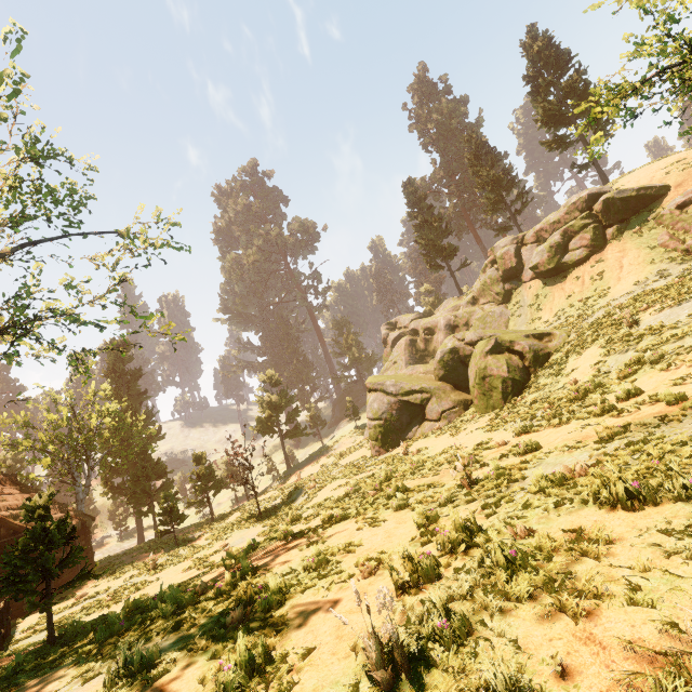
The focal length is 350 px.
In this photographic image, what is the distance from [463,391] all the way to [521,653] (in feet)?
65.5

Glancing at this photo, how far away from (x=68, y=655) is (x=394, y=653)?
7.37m

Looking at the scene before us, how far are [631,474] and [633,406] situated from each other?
405 cm

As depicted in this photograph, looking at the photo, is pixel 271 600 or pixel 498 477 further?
pixel 498 477

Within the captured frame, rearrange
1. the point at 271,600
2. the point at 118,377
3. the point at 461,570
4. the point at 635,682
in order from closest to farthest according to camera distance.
the point at 635,682, the point at 461,570, the point at 271,600, the point at 118,377

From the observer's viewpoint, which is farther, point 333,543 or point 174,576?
point 174,576

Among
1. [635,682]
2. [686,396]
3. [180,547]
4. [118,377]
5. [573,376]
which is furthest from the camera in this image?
[118,377]

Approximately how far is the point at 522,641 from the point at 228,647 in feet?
12.9

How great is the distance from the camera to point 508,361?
17.8 meters

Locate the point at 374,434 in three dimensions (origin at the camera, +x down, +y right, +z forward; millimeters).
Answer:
(5599, 1821, 21984)

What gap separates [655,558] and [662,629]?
101 cm

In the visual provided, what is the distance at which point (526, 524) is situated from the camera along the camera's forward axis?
5.18 meters

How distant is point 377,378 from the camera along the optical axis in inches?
935

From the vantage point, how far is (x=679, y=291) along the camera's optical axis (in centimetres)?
1388

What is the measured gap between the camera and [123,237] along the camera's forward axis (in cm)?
1262

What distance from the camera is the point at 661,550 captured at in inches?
133

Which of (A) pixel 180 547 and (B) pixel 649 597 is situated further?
(A) pixel 180 547

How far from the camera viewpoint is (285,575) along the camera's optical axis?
683cm

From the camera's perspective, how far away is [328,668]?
3604 millimetres

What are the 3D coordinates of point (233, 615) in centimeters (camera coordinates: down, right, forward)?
(417, -175, 535)

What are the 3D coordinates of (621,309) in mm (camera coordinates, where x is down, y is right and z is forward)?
(-1734, 13172, 16562)

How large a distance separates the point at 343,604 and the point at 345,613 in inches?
10.8

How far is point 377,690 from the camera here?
3.02m
